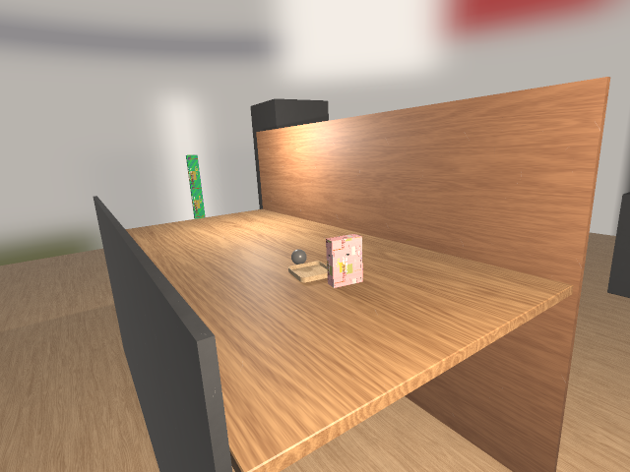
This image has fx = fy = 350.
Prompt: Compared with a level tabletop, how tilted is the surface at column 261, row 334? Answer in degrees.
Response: 0

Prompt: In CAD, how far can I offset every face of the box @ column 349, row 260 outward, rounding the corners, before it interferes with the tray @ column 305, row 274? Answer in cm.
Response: 4.6

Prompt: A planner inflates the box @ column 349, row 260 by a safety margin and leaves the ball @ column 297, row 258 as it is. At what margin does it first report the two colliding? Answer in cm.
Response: 19.7

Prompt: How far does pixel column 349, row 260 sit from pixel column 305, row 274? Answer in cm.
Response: 18.6

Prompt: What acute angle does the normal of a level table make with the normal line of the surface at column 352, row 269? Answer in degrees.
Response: 90

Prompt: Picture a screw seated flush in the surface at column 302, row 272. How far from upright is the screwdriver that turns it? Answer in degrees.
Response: 5

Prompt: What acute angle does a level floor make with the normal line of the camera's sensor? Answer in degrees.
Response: 14

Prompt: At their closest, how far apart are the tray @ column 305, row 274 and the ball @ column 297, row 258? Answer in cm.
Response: 1.7

